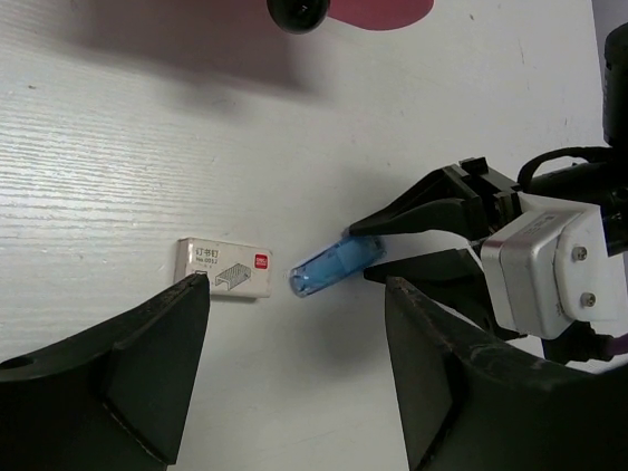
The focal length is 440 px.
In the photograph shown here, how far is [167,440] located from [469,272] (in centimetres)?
21.2

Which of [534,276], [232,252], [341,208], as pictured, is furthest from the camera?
[341,208]

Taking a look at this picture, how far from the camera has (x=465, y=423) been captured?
70mm

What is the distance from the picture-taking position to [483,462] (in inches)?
2.61

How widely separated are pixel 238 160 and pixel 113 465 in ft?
0.713

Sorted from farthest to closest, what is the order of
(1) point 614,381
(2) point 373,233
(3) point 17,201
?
(2) point 373,233 > (3) point 17,201 > (1) point 614,381

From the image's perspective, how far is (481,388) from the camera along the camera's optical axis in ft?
0.209

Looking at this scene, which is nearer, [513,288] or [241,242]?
[513,288]

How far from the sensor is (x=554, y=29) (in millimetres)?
621

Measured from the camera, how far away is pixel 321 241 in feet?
1.026

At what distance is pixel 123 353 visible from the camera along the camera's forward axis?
0.277ft

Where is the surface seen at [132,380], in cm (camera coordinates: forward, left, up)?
(8.8, 3.7, -2.9)

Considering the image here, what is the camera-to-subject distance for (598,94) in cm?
70.1

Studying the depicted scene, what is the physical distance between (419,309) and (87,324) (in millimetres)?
176

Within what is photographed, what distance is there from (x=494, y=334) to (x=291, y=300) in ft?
0.412

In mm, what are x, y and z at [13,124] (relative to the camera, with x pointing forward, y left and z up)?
(204, 142, 53)

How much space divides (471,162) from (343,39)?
0.480ft

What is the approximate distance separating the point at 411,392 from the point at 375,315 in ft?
0.759

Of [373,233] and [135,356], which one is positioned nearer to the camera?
[135,356]

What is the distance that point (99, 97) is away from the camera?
0.753ft

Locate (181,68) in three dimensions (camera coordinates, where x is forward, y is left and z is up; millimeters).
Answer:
(260, 79, 100)

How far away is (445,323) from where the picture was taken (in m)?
0.100

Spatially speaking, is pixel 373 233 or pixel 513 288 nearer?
pixel 513 288
